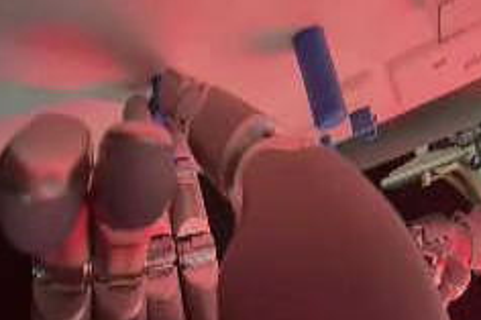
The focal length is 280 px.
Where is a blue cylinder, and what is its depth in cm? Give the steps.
Position in the image: (323, 84)
Edge pixels: (307, 30), (333, 128)
Span in the image = √((333 - 307)² + (128 - 30)²) = 101 px
Real span ≈ 4.0 cm
Depth = focal length × real span / span in the image = 280 × 4.0 / 101 = 11.1 cm
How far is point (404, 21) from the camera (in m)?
0.135
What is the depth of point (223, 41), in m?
0.119
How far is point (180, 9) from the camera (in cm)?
9.5
